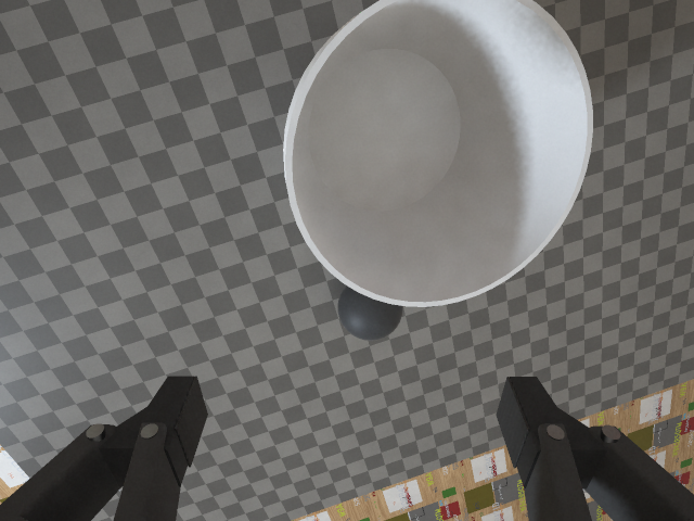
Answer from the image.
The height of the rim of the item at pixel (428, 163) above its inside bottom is 0.101 m.
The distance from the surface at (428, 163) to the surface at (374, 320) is 0.114 m.
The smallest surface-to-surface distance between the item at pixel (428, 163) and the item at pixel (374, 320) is 0.031 m.
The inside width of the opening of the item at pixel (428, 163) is 0.137 m.
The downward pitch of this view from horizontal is 64°.
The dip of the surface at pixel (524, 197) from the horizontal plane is 86°.
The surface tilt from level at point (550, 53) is 89°.
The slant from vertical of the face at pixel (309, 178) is 18°.
